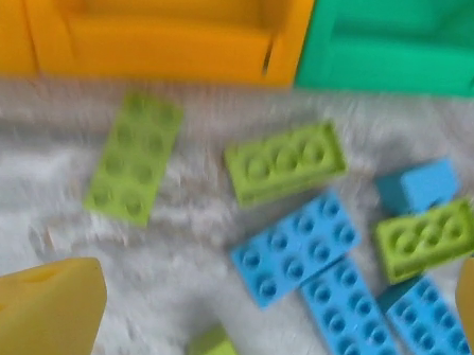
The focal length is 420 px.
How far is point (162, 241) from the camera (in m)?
0.214
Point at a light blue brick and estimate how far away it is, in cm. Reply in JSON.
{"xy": [420, 188], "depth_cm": 22.0}
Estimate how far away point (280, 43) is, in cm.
20.1
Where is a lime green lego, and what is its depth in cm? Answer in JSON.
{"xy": [130, 172], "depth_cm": 20.8}
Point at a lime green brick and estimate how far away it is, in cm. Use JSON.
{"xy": [413, 244], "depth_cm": 23.5}
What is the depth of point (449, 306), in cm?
22.3
